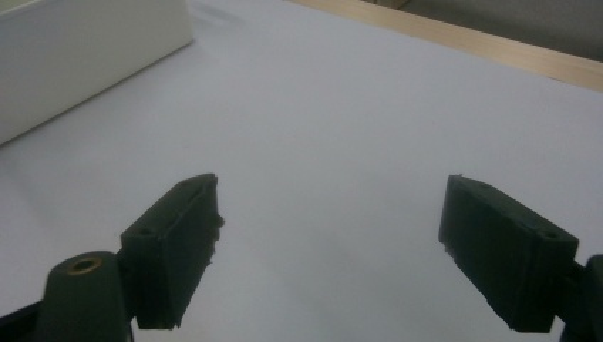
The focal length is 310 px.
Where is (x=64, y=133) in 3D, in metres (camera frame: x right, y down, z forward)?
(-0.225, -0.035, 0.292)

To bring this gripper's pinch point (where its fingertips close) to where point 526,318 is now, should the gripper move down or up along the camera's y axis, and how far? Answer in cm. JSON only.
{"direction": "down", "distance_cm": 2.7}

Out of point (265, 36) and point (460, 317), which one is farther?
point (265, 36)

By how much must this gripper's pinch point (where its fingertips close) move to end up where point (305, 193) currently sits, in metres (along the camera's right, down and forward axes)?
(-0.006, 0.011, 0.124)

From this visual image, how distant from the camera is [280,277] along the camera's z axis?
19.7cm

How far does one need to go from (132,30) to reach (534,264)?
0.377m

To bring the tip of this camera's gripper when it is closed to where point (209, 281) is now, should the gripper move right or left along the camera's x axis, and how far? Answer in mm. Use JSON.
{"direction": "left", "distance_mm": 67}

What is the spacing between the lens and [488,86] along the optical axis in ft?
0.988

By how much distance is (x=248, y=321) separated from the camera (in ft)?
0.597

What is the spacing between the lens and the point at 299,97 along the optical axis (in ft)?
1.006

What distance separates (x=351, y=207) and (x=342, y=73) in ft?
0.539

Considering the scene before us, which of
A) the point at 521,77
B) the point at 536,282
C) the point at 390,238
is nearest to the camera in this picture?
the point at 536,282

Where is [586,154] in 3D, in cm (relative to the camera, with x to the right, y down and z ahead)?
(22.6, -1.3, 24.3)

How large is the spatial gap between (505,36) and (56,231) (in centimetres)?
202.2

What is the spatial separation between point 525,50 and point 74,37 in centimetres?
48.0

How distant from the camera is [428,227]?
0.213 metres

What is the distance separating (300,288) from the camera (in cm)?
19.2

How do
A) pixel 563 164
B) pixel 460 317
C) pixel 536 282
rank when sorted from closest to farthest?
1. pixel 536 282
2. pixel 460 317
3. pixel 563 164

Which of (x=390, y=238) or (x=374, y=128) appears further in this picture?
(x=374, y=128)

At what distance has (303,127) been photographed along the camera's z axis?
28.0cm

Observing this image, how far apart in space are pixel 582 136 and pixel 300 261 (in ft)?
0.841

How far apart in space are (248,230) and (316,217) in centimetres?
4.9

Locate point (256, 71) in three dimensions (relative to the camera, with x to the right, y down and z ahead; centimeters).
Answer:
(-4.8, -10.7, 33.7)

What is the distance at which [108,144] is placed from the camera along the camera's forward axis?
280 mm

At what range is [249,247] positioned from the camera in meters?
0.211

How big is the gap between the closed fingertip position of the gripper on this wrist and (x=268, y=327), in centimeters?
11.2
